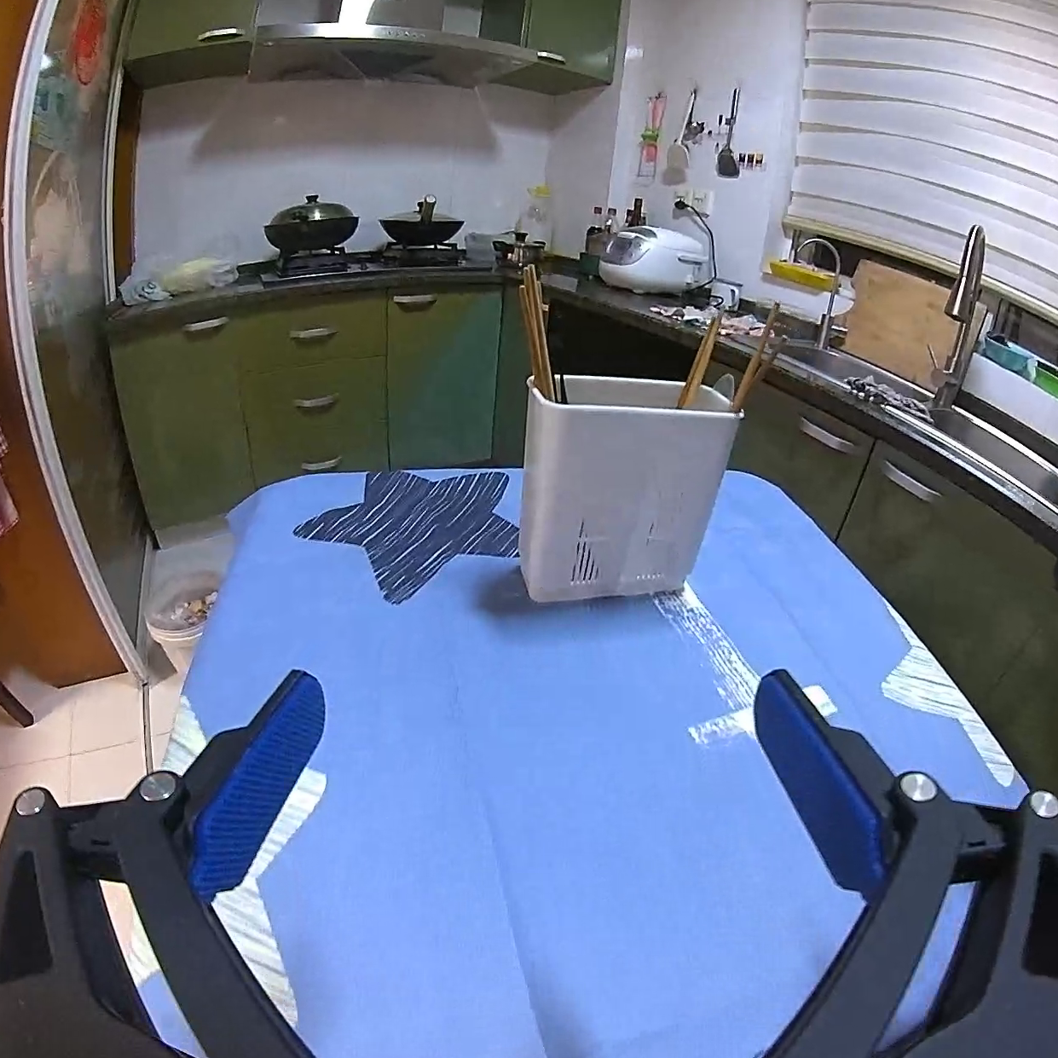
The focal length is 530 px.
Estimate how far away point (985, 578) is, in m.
0.59
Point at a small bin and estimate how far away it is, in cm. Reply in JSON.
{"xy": [621, 471], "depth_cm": 33.7}
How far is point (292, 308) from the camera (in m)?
1.30
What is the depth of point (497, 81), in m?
1.56
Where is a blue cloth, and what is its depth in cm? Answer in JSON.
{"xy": [535, 879], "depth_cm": 21.8}
